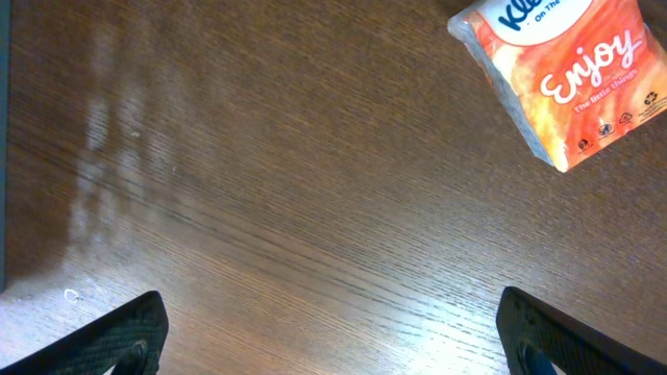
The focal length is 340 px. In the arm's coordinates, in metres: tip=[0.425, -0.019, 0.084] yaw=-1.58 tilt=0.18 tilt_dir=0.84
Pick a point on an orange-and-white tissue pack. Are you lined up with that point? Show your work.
Orange-and-white tissue pack: pixel (568, 53)
Spot straight below the gripper: (356, 195)
Error right in the picture ≈ 0.073 m
Error up in the picture ≈ 0.071 m
Picture right, in the arm's axes = (cos(yaw), sin(yaw)) = (cos(-1.58), sin(-1.58)) = (-0.009, -1.000)
Picture up, in the arm's axes = (-sin(yaw), cos(yaw)) = (1.000, -0.009)
Move = error right × picture right + error up × picture up = 0.073 × (-0.009, -1.000) + 0.071 × (1.000, -0.009) = (0.070, -0.074) m
Target = tip + move = (0.425, -0.019) + (0.070, -0.074) = (0.495, -0.093) m
Distance to move = √(0.070² + (-0.074)²) = 0.102 m
Lined up (within 0.02 m)? 0.102 ≥ 0.02, so no
